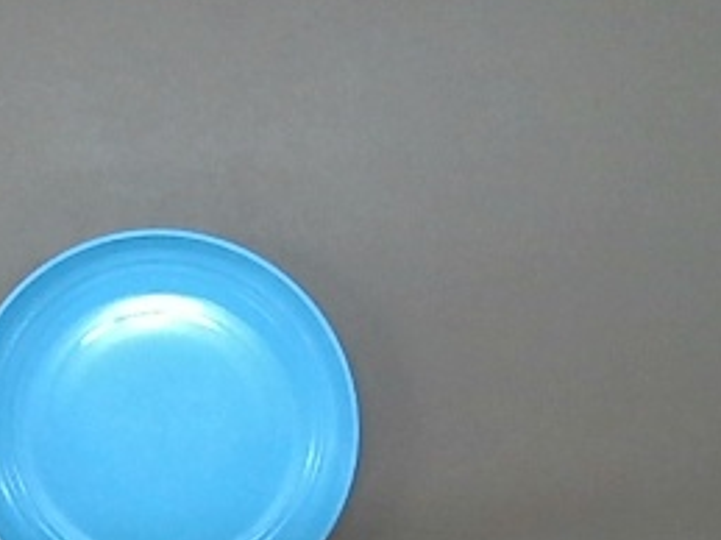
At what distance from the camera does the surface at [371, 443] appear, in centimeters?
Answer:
56.2
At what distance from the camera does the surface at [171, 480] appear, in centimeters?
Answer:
54.1
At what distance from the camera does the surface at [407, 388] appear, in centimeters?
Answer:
56.6
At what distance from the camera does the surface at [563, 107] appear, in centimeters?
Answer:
58.3
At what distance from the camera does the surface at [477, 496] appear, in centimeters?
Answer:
56.8
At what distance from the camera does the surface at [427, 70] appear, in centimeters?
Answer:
57.4
